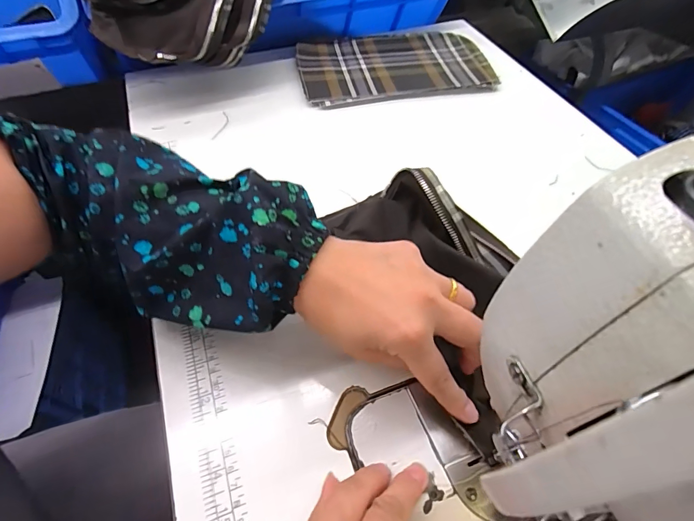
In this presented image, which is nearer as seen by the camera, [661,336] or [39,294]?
[661,336]

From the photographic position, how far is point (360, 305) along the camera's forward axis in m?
0.236

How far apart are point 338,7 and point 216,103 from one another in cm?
23.7

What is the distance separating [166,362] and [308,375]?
0.354ft

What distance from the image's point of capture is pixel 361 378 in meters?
0.289

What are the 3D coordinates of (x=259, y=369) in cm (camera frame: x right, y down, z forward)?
(-6.6, 8.2, 29.1)

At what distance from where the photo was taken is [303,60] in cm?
53.7

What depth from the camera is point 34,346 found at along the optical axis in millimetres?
657

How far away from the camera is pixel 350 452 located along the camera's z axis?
0.260m

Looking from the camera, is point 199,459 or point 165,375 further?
point 165,375

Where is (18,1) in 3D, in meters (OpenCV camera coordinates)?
(-0.529, -0.418, 0.625)

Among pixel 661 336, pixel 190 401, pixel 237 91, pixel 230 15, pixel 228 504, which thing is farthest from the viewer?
pixel 237 91

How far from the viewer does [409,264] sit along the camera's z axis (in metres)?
0.253

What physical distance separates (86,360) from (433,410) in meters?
0.788

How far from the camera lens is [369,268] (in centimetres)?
25.2

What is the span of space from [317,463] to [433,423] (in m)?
0.084

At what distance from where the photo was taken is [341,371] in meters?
0.291

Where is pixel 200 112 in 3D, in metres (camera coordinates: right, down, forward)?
(-0.179, -0.181, 0.476)

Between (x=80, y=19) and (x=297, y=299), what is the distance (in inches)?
18.00

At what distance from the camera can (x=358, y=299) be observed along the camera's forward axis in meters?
0.238

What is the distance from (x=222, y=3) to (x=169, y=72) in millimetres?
128

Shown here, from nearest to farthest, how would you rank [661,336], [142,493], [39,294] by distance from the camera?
1. [661,336]
2. [142,493]
3. [39,294]

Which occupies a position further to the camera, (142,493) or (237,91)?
(237,91)
